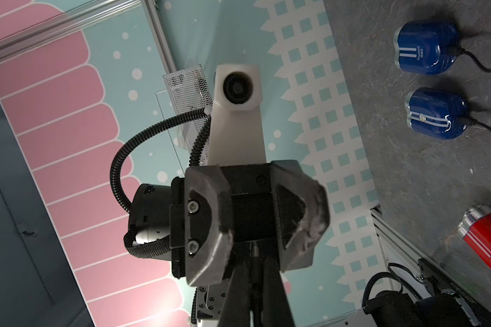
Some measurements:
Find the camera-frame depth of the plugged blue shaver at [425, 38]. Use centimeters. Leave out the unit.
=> 25.7
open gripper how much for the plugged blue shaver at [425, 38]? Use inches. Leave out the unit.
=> 2.5
